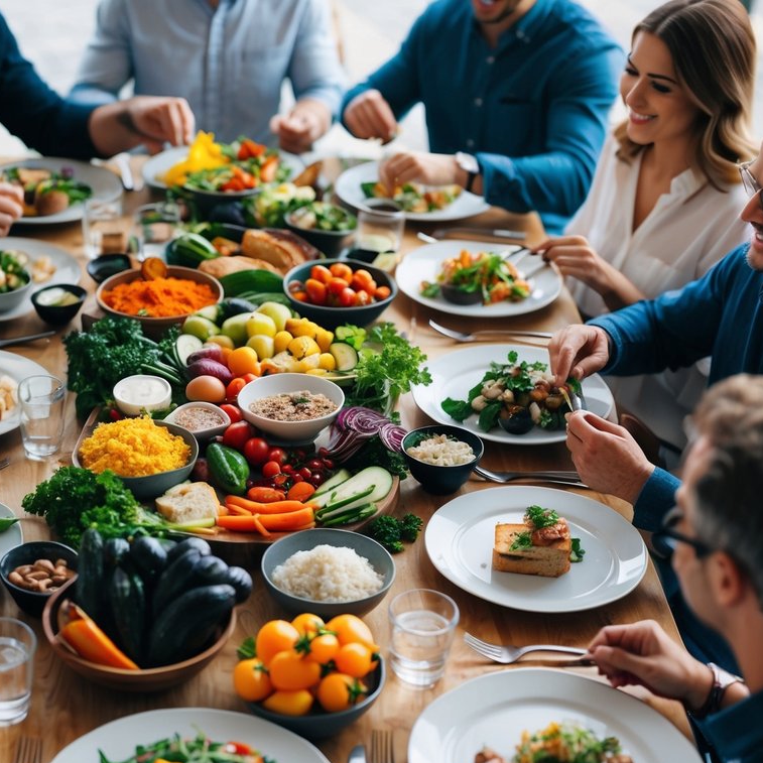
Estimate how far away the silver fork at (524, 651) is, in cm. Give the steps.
Opposite edges: (464, 642), (587, 658)
True size ≈ 23.1 cm
Size in the image = √((587 − 464)² + (658 − 642)²) = 124 px
Focal length ≈ 1040 px
Distance from the camera = focal length × true size / size in the image = 1040 × 23.1 / 124 = 193.7 cm
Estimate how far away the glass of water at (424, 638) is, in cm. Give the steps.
Opposite edges: (424, 588), (424, 687)
True size ≈ 17.8 cm
Size in the image = 687 − 588 = 99 px
Distance from the camera = focal length × true size / size in the image = 1040 × 17.8 / 99 = 187.0 cm
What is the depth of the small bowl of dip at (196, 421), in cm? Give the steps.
Opposite edges: (175, 408), (222, 434)
True size ≈ 12.9 cm
Size in the image = √((222 − 175)² + (434 − 408)²) = 54 px
Distance from the camera = focal length × true size / size in the image = 1040 × 12.9 / 54 = 248.4 cm
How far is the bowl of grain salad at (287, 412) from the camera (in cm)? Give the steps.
Opposite edges: (237, 401), (344, 401)
True size ≈ 25.6 cm
Size in the image = 344 − 237 = 107 px
Distance from the camera = focal length × true size / size in the image = 1040 × 25.6 / 107 = 248.8 cm
